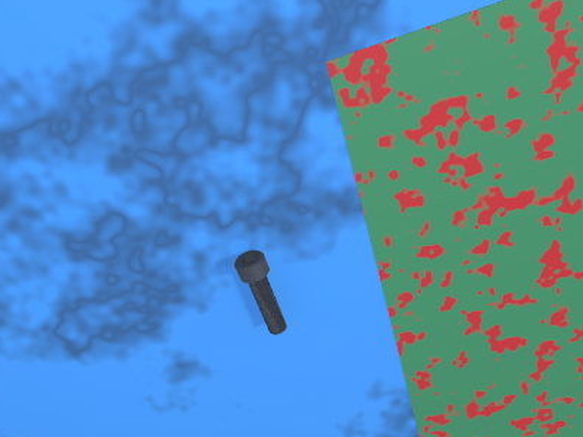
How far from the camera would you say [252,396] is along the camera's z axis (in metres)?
0.26

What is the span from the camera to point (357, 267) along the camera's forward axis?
236mm

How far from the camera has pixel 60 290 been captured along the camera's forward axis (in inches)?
8.78

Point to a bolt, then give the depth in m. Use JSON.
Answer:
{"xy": [261, 289], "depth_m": 0.225}

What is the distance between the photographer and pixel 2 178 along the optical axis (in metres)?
0.20

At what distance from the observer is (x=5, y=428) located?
0.25m

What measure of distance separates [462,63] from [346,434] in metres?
0.14

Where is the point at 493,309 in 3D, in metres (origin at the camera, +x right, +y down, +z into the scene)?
(0.063, 0.029, 0.252)

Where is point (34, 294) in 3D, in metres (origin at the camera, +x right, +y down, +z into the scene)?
(-0.078, 0.023, 0.222)

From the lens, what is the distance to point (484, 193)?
0.23 m

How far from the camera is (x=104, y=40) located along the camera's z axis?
7.41 inches

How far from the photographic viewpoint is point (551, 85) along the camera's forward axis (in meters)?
0.21
